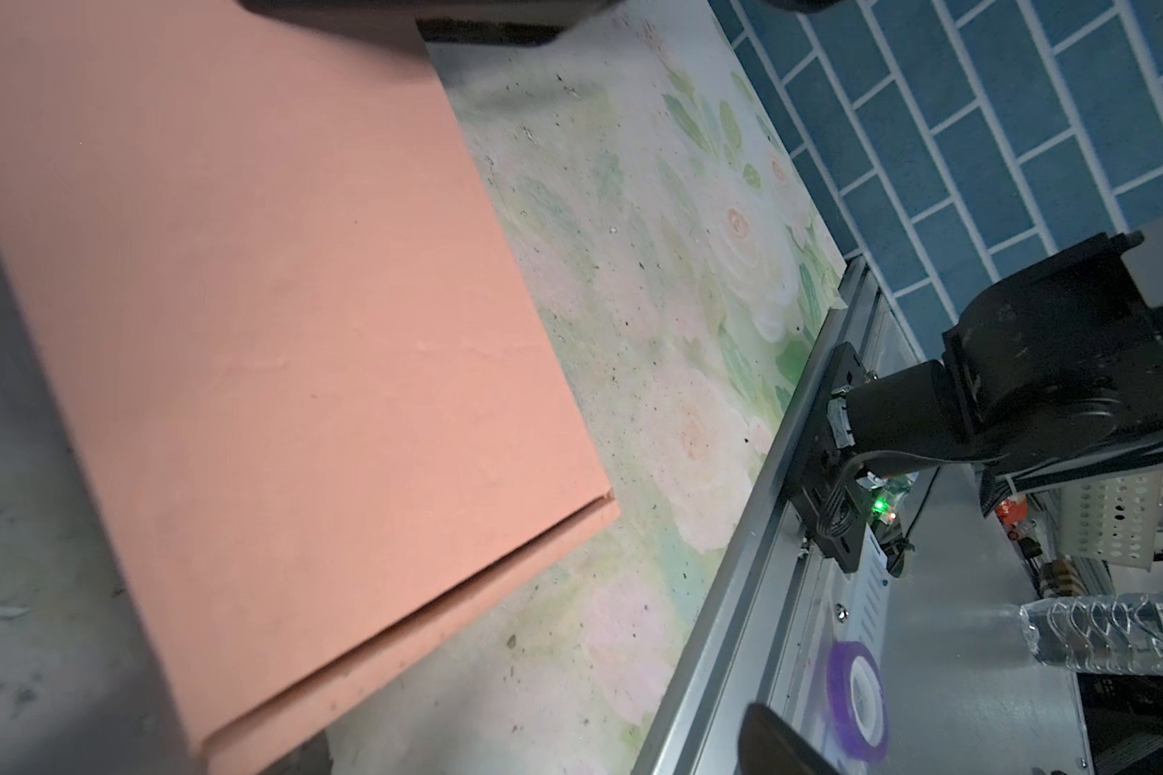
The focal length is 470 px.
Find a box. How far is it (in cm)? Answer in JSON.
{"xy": [338, 457], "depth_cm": 9.4}
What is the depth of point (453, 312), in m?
0.119
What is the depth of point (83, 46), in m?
0.088
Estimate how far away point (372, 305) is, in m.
0.107
